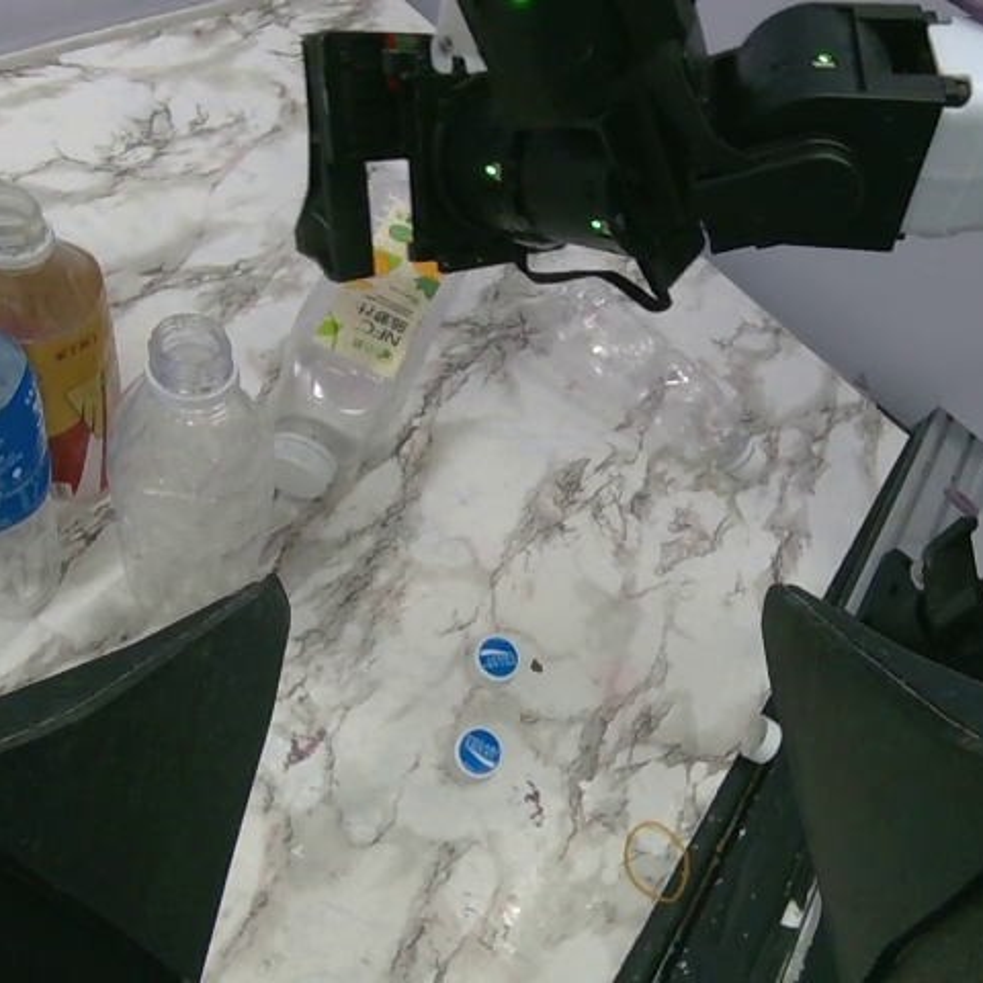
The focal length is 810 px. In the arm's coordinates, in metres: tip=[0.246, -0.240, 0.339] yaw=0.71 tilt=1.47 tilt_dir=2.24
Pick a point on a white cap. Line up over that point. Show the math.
White cap: at (304, 465)
Spot straight below the gripper: (302, 873)
Offset right in the image ≈ -0.040 m
Offset up in the image ≈ 0.225 m
Image right, in the arm's axes = (cos(yaw), sin(yaw)) = (cos(0.71), sin(0.71)) = (0.758, 0.652)
Image up, in the arm's axes = (-sin(yaw), cos(yaw)) = (-0.652, 0.758)
Move = offset right · image right + offset up · image up = -0.040 · (0.758, 0.652) + 0.225 · (-0.652, 0.758) = (-0.177, 0.144) m
Goal = tip + move = (0.246, -0.240) + (-0.177, 0.144) = (0.069, -0.096) m
Distance to move = √((-0.177)² + 0.144²) = 0.228 m
Lined up to begin with (within 0.02 m)? 0.228 ≥ 0.02, so no
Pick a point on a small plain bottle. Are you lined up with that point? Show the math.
Small plain bottle: at (191, 439)
Spot straight below the gripper: (302, 873)
Offset right in the image ≈ -0.084 m
Offset up in the image ≈ 0.121 m
Image right, in the arm's axes = (cos(yaw), sin(yaw)) = (cos(0.71), sin(0.71)) = (0.758, 0.652)
Image up, in the arm's axes = (-sin(yaw), cos(yaw)) = (-0.652, 0.758)
Move = offset right · image right + offset up · image up = -0.084 · (0.758, 0.652) + 0.121 · (-0.652, 0.758) = (-0.143, 0.037) m
Goal = tip + move = (0.246, -0.240) + (-0.143, 0.037) = (0.103, -0.203) m
Distance to move = √((-0.143)² + 0.037²) = 0.148 m
Lined up (within 0.02 m)? 0.148 ≥ 0.02, so no
